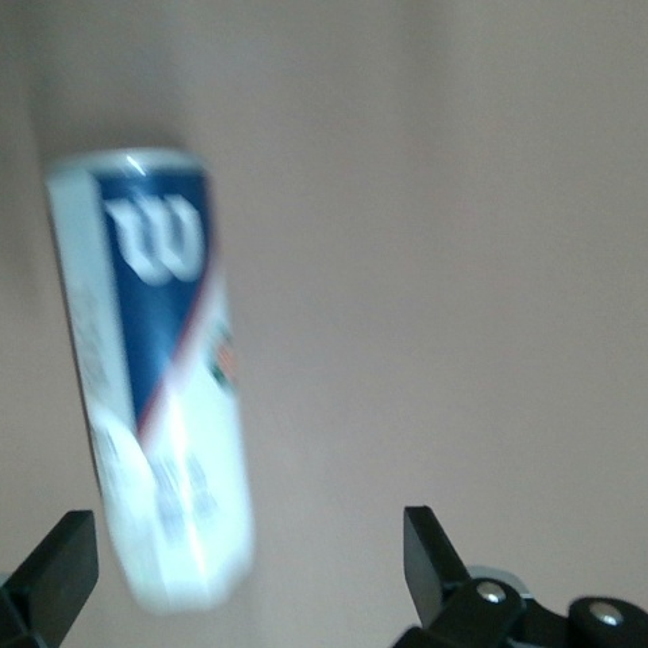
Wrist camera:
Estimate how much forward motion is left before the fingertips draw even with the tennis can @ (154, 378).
Approximately 82 mm
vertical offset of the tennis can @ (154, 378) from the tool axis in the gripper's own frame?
26 mm up
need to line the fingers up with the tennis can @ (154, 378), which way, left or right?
Left
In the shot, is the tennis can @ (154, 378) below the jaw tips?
No
